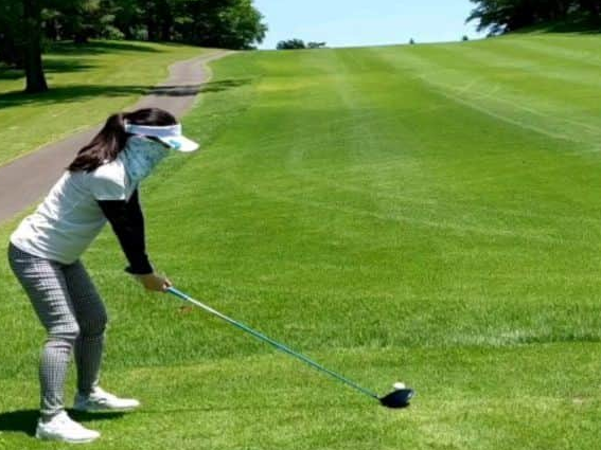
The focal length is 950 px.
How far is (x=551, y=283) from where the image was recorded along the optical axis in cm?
882

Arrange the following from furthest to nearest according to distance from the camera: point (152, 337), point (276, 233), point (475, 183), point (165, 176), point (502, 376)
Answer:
1. point (165, 176)
2. point (475, 183)
3. point (276, 233)
4. point (152, 337)
5. point (502, 376)

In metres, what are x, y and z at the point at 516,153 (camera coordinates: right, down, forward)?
(3.78, -1.26, 16.74)

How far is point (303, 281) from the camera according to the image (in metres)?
9.39

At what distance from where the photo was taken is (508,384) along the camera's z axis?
6.29m

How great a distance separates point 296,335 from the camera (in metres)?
7.85

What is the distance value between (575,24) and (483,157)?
2064 inches

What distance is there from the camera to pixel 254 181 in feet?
51.0

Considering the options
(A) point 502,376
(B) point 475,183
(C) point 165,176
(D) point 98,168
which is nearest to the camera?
(D) point 98,168

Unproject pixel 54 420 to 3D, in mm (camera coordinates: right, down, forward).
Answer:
(-1411, 1125, 5461)

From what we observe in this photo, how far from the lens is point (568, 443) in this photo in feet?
16.8

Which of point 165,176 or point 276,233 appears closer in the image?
point 276,233

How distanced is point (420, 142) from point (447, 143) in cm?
63

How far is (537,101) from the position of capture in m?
24.9

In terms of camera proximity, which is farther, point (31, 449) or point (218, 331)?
point (218, 331)

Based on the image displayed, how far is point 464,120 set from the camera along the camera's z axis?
857 inches

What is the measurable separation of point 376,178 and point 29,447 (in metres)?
10.3

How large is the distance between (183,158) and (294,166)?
9.59 ft

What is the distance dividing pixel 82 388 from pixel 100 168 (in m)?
1.60

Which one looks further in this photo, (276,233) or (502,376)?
(276,233)

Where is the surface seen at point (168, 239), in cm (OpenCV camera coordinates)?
(-162, 18, 1161)

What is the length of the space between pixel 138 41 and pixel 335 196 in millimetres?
63116

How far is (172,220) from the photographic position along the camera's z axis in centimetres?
1281
